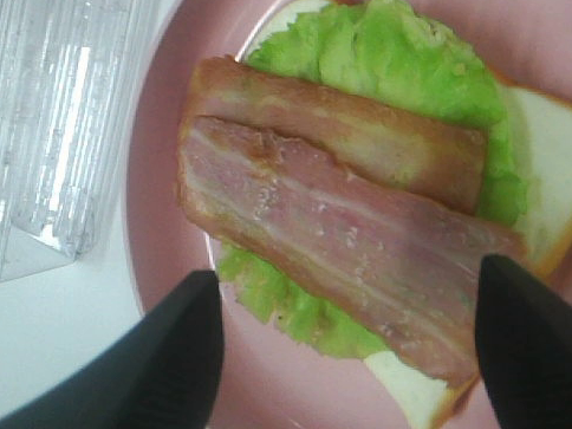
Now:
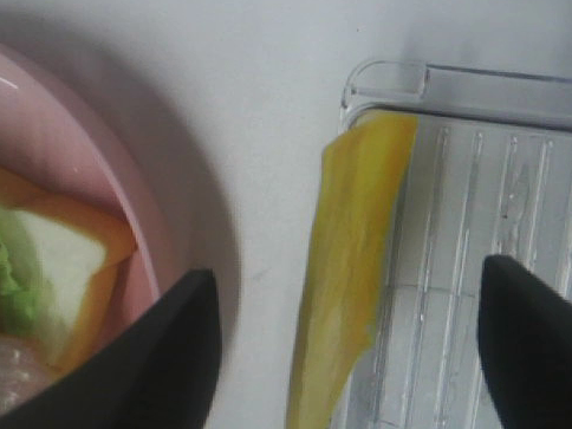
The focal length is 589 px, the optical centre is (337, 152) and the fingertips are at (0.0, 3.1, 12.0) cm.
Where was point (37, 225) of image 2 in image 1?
[539, 108]
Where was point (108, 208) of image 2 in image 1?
out of view
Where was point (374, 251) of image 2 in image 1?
out of view
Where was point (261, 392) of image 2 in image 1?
out of view
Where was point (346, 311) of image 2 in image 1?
out of view
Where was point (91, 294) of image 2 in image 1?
out of view
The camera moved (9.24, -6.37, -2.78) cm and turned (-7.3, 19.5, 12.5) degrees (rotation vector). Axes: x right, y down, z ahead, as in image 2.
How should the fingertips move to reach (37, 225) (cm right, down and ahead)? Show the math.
Same point in image 1: (539, 108)
Lens distortion: small
Corrected for the turn = (539, 108) rotated by (7.3, -19.5, -12.5) degrees = (313, 15)
Shift in x = 313 - 37 = 276 px
Pixels from centre = 313 - 337 = -24 px
Depth = (focal length · move right - pixels from centre · move ahead) / shift = (589 · 9.24 - (-24) · (-2.78)) / 276 = (5442.36 - 66.72) / 276 = 5375.64 / 276 = 19.5 cm
Right of the camera = (x - centre x) · depth / focal length = (37 - 337) · 19.5 / 589 = -9.9 cm
Down from the camera = (y - centre y) · depth / focal length = (225 - 152) · 19.5 / 589 = 2.4 cm
From the fingertips = (right, down, depth) - fingertips = (-9.9, 2.4, 19.5) - (0.0, 3.1, 12.0) = (-9.9, -0.7, 7.5) cm
Between the fingers? no
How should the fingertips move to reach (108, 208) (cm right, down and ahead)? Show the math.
Same point in image 1: out of view, so can't triangulate
Depth by eye ≈ 21.0 cm
Right of the camera = (x - centre x) · depth / focal length = (108 - 337) · 21.0 / 589 = -8.2 cm
Down from the camera = (y - centre y) · depth / focal length = (208 - 152) · 21.0 / 589 = 2.0 cm
From the fingertips = (right, down, depth) - fingertips = (-8.2, 2.0, 21.0) - (0.0, 3.1, 12.0) = (-8.2, -1.1, 9.0) cm
Between the fingers? no
